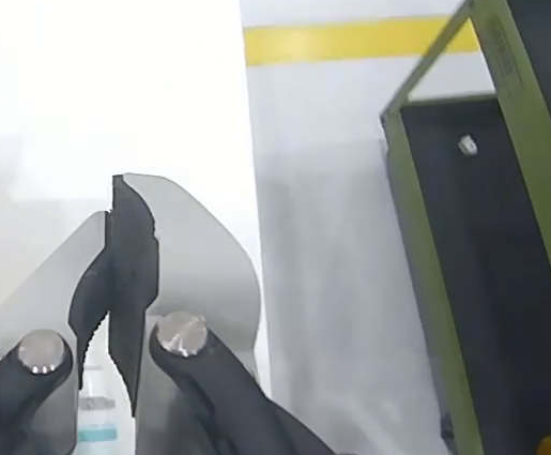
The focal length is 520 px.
[INFO] farther one between the spot at [318, 82] and the spot at [461, 313]: spot at [318, 82]
[INFO] larger camera distance the spot at [441, 337] or the spot at [338, 157]: spot at [338, 157]
[INFO] estimated depth of the spot at [489, 353] (cm): 94.8
[INFO] line length the spot at [489, 353] to the spot at [461, 313] (cm): 7.5
